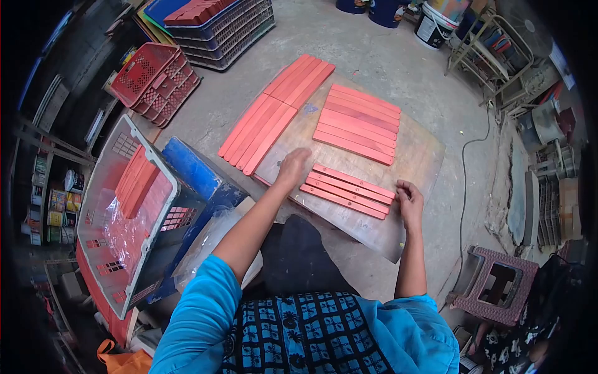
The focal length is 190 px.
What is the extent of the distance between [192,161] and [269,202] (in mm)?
372

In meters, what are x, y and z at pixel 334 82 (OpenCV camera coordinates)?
(0.104, -0.344, 0.527)

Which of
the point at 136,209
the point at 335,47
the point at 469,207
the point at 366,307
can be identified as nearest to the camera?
the point at 366,307

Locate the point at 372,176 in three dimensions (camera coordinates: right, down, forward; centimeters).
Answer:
(18.9, -3.9, 48.3)

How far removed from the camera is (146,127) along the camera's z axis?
35.53 inches

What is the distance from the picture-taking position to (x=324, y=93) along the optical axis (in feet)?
1.722

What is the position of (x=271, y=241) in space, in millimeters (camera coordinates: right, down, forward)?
(-59, 99, 366)

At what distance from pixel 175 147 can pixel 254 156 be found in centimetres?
33.4

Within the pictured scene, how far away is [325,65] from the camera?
53.5 centimetres

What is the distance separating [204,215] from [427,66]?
5.029 ft

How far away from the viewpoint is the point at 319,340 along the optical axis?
0.189 m

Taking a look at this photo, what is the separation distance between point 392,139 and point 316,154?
0.226 m

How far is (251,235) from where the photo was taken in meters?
0.313

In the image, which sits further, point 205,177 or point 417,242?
point 205,177

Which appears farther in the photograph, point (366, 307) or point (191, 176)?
point (191, 176)

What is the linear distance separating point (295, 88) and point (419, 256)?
55.6 centimetres

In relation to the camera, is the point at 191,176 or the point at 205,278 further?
the point at 191,176

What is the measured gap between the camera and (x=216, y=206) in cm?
56.6

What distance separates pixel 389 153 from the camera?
18.91 inches

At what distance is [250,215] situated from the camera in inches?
12.85

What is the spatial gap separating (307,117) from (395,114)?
26.9cm

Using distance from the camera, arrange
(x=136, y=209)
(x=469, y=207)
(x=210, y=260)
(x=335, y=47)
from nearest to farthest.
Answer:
1. (x=210, y=260)
2. (x=136, y=209)
3. (x=469, y=207)
4. (x=335, y=47)

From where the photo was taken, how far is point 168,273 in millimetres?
498
